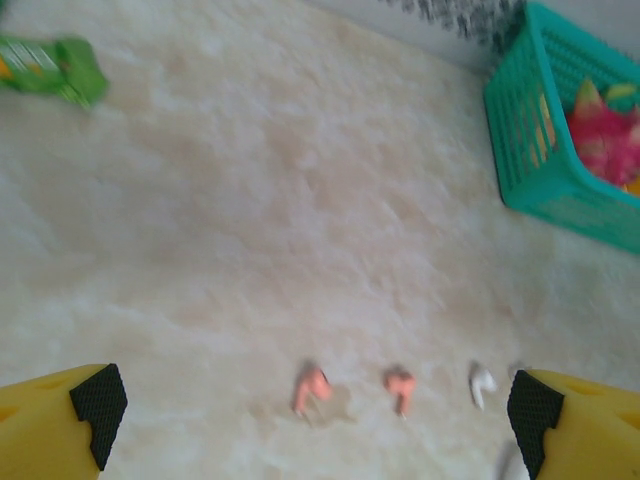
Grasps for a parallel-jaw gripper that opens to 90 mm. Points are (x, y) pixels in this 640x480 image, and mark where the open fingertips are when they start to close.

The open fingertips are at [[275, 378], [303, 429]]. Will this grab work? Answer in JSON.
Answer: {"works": false, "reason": "slips"}

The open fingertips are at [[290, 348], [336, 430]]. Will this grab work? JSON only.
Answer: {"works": true}

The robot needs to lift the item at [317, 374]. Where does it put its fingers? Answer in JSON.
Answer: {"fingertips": [[296, 341], [330, 436]]}

